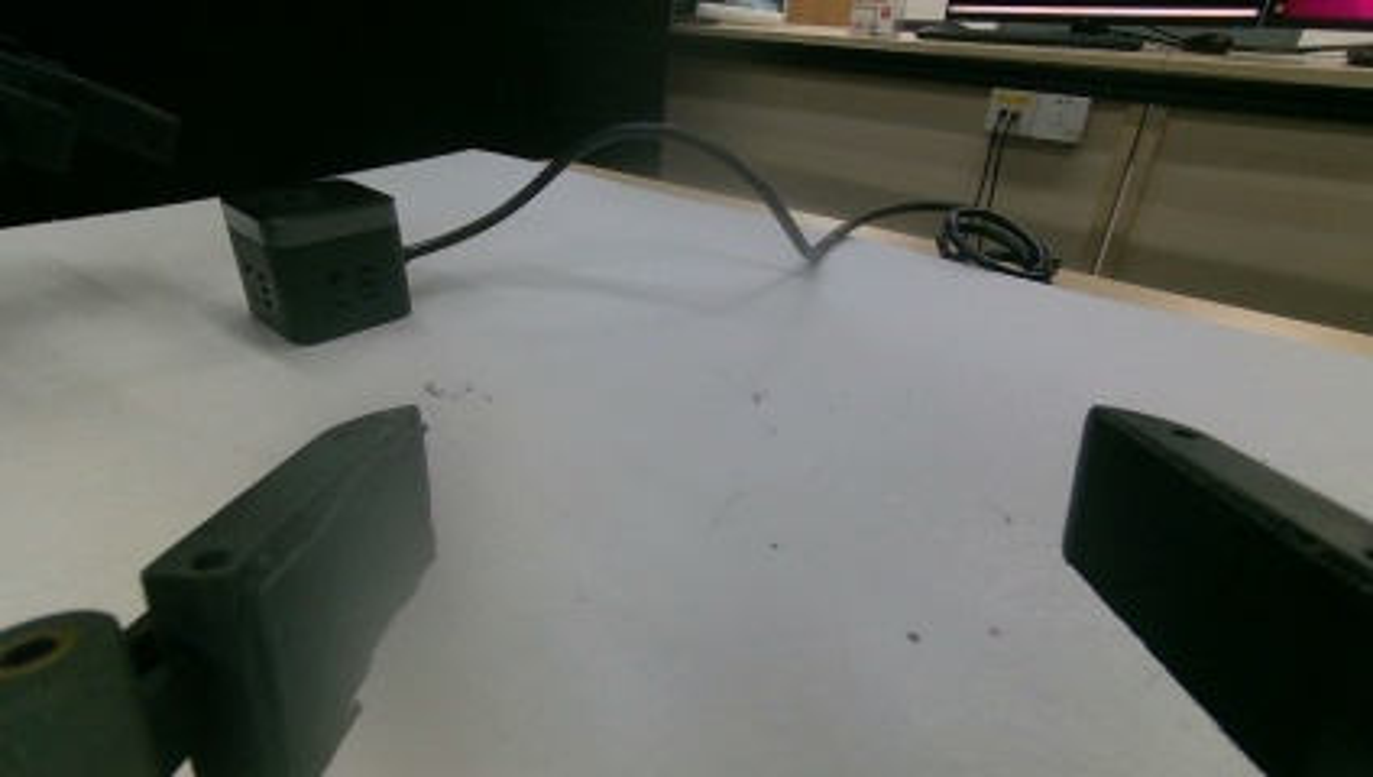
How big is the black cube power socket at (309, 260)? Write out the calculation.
Actual size ~ 7.0 cm
Edges: (242, 278), (399, 238)
Size in the image = sqrt((399 - 242)**2 + (278 - 238)**2) = 162 px
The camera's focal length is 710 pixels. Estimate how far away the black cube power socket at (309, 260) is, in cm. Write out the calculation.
Depth = focal length * actual size / size in the image = 710 * 7.0 / 162 = 30.7 cm
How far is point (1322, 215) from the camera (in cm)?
117.2
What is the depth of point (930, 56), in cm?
140.5
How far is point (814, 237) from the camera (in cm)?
45.9
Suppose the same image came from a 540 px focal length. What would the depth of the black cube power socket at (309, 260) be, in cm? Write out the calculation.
Depth = focal length * actual size / size in the image = 540 * 7.0 / 162 = 23.3 cm
